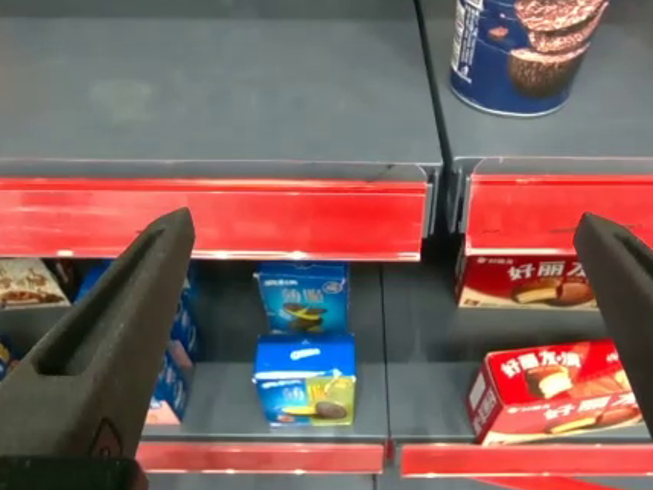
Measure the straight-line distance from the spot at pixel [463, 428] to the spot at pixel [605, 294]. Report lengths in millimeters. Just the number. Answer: 519
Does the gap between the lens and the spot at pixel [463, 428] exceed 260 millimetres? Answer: Yes
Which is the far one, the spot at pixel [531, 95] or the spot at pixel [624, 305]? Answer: spot at pixel [531, 95]
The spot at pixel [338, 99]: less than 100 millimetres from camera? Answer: No
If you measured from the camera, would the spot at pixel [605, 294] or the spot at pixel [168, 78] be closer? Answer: spot at pixel [605, 294]
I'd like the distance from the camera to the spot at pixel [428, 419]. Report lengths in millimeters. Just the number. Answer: 584
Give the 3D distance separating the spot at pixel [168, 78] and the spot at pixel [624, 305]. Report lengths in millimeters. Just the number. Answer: 273
